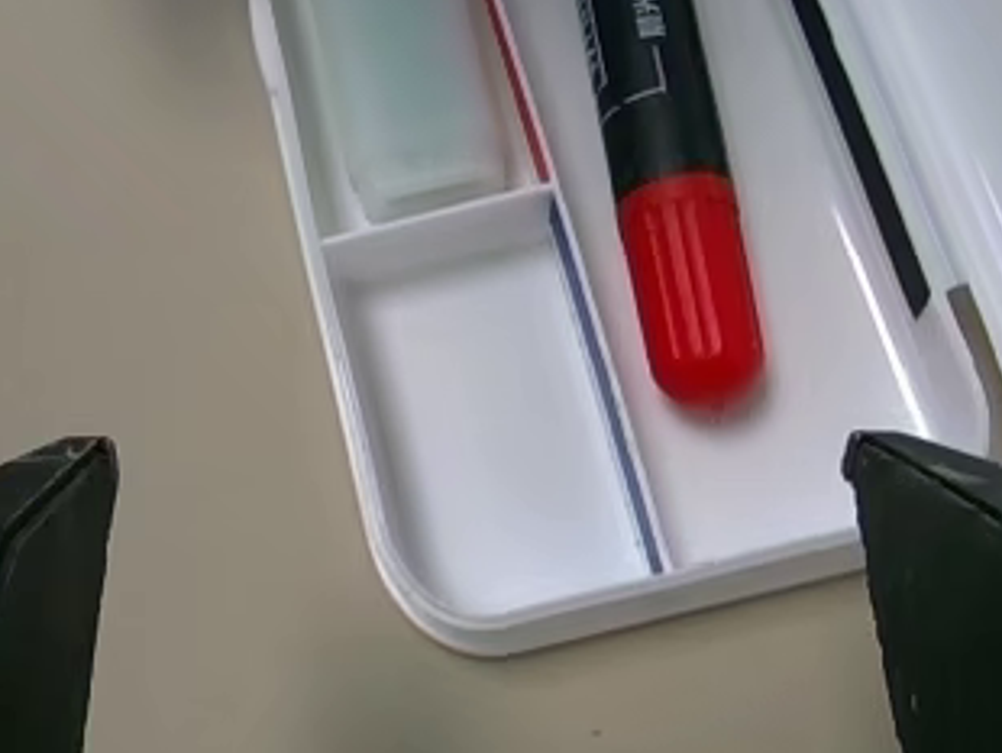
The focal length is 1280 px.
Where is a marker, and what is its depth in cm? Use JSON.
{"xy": [657, 117], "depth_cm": 18.9}
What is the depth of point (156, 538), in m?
0.19
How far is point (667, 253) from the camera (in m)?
0.18
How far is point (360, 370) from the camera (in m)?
0.20
